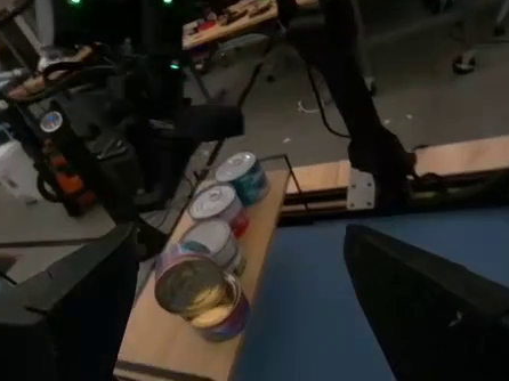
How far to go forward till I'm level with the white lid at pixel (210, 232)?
15.0 in.

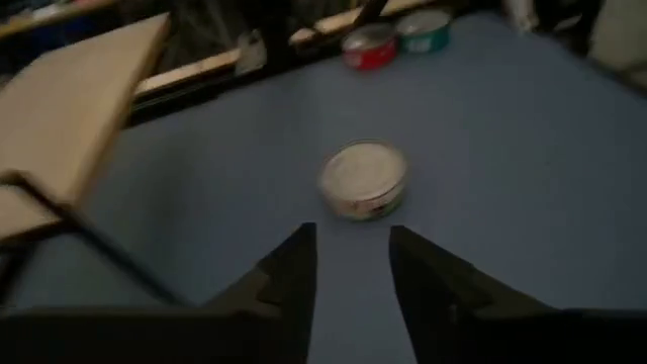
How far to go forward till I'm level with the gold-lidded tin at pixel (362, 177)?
8.2 in.

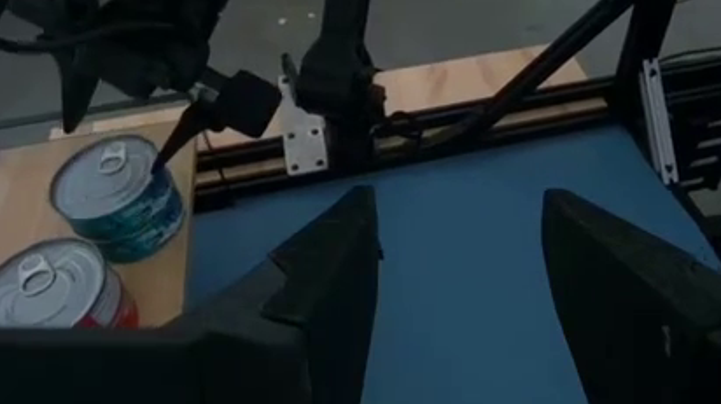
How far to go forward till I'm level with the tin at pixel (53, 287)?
8.4 in.

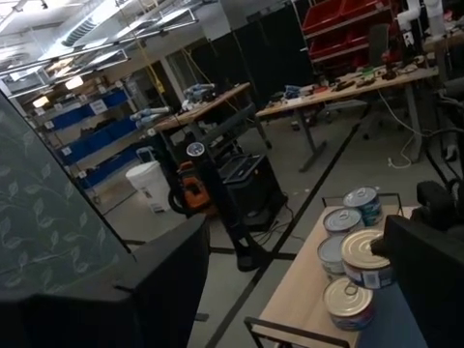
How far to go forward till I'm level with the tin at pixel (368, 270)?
10.7 in.

